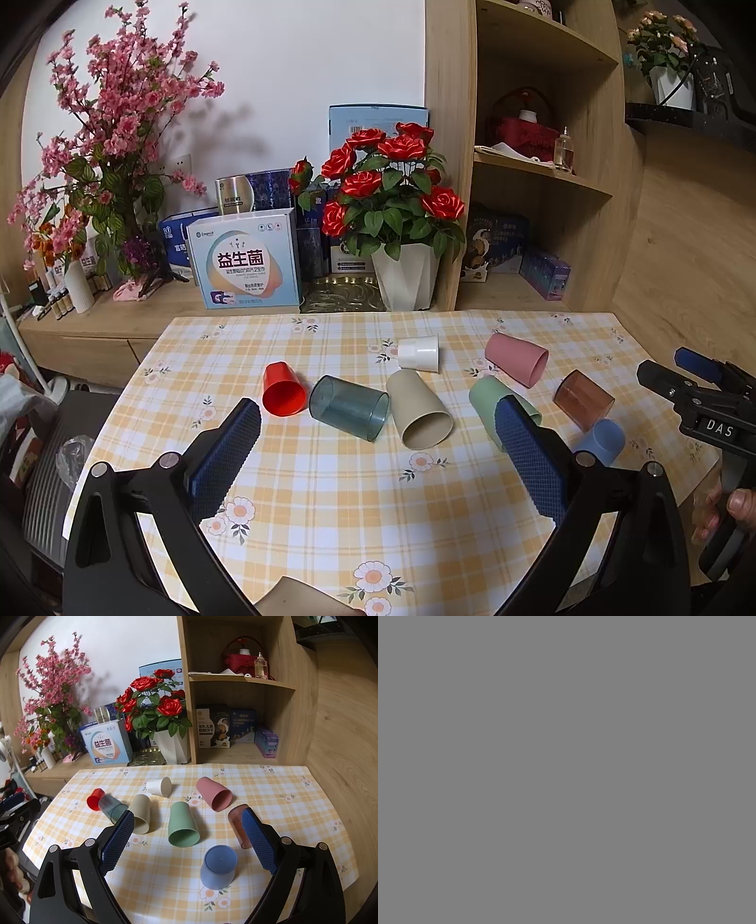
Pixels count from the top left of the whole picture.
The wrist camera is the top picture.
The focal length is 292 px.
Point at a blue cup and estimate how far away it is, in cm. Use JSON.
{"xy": [600, 441], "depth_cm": 23.2}
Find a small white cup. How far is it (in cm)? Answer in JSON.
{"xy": [418, 353], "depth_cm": 46.2}
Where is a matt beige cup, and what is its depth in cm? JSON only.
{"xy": [418, 409], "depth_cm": 34.0}
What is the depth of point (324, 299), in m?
0.752
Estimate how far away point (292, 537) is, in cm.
24.7
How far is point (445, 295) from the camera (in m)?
0.656
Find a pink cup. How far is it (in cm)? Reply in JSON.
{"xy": [516, 357], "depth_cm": 44.4}
